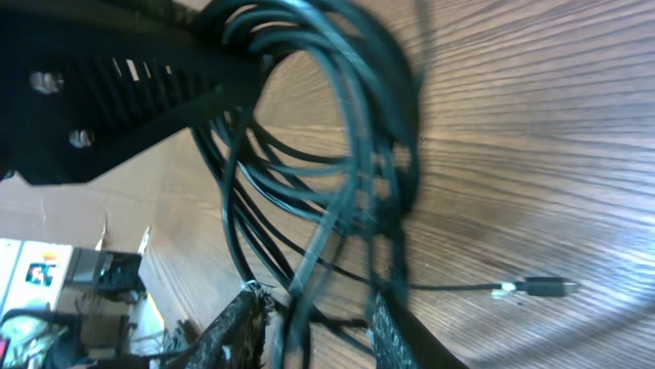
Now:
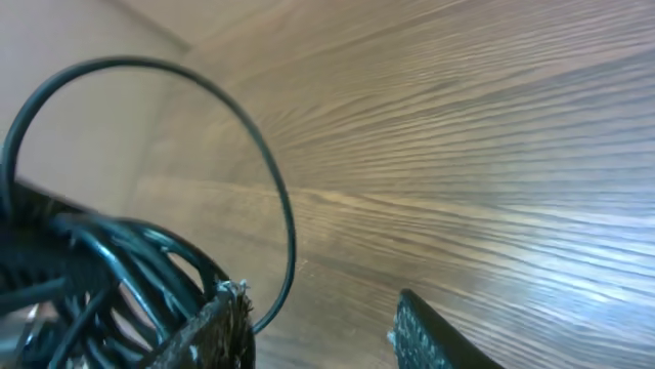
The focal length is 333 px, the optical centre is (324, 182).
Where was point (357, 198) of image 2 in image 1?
hidden
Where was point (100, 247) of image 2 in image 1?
moved
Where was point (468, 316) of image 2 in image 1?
[509, 253]
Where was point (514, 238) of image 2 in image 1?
[570, 171]
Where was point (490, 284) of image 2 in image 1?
[537, 220]
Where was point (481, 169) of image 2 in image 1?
[537, 96]
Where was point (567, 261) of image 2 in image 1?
[634, 195]
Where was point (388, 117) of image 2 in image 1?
[433, 45]
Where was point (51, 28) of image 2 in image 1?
out of view
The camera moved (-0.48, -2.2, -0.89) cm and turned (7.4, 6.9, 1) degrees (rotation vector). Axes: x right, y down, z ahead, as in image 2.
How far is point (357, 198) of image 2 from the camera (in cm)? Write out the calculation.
Match in image 1: hidden, so can't triangulate
Depth by eye ≈ 35.6 cm
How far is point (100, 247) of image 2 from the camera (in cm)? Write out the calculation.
Match in image 1: it moved, so can't triangulate
Depth by eye ≈ 11.0 cm
